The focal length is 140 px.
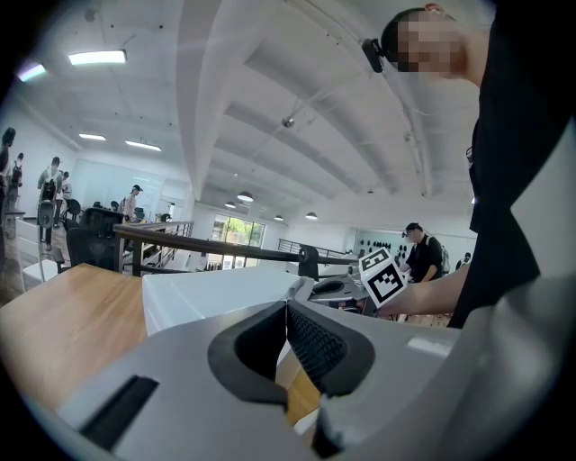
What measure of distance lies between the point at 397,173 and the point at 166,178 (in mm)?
7830

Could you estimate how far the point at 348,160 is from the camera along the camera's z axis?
3.657 metres

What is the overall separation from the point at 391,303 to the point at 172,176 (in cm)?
607.0

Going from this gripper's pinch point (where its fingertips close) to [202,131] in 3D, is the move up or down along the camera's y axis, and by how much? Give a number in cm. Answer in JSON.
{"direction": "up", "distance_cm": 161.2}

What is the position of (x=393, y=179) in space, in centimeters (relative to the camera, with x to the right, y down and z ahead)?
(359.2, -177.3, 377.4)

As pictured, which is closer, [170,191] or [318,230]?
[170,191]

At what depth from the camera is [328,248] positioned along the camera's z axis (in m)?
5.707

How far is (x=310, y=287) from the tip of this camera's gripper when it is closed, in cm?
15.5

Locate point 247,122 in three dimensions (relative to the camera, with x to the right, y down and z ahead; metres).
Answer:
(-0.963, -2.577, 2.642)

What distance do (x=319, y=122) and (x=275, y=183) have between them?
3344 millimetres

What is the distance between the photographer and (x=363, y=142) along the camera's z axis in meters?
2.671

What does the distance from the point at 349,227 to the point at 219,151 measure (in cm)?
582.6

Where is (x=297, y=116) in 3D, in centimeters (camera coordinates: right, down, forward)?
(20.8, -250.0, 242.9)

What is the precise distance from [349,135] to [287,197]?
394.8cm

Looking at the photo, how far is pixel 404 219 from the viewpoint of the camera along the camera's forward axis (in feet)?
13.575

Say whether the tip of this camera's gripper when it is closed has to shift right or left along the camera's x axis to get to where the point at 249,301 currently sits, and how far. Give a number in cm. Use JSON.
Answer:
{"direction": "left", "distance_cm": 8.8}

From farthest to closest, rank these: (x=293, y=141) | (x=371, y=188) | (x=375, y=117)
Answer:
1. (x=371, y=188)
2. (x=293, y=141)
3. (x=375, y=117)

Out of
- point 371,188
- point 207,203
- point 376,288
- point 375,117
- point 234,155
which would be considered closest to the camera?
point 376,288

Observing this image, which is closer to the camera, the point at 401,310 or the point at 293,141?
the point at 401,310

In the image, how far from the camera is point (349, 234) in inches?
219.25

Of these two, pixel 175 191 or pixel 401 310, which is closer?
pixel 401 310

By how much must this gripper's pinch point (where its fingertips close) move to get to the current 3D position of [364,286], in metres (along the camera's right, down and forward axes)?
(0.121, 0.039, 0.091)

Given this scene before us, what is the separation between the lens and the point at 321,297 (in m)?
0.246

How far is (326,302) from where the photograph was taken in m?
0.235

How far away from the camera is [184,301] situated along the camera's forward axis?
18.4 centimetres

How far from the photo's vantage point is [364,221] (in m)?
5.114

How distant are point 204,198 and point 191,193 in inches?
38.91
